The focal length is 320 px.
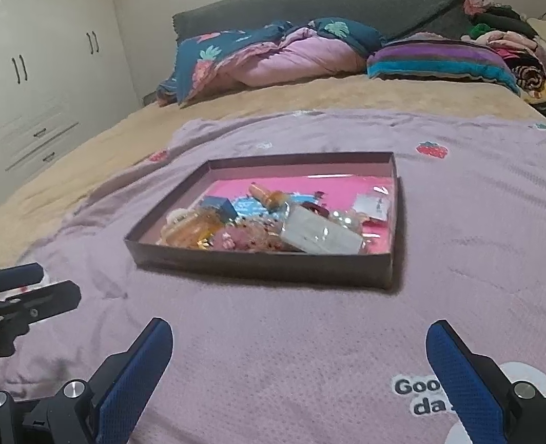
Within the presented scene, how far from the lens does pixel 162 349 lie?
3.99 inches

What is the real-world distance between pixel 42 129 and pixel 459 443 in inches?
105.21

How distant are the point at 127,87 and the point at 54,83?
841 mm

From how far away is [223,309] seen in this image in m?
0.280

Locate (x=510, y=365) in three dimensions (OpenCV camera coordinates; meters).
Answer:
(0.169, 0.102, 0.161)

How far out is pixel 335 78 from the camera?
126.5cm

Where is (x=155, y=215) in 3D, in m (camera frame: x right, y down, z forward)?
(-0.162, -0.010, 0.413)

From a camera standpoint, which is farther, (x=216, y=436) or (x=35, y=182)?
(x=35, y=182)

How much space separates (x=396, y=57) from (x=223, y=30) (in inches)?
58.21

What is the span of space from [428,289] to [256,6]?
90.42 inches

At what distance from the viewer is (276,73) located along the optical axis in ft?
4.253

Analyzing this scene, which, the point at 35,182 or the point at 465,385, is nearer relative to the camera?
the point at 465,385

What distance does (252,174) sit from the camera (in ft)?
1.663

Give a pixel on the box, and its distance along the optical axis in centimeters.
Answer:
(261, 266), 29.0 centimeters

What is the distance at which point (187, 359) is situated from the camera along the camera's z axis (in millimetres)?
239

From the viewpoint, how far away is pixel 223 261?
30.3 cm

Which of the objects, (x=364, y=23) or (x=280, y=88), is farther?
(x=364, y=23)

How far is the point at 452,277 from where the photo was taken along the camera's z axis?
0.813 ft
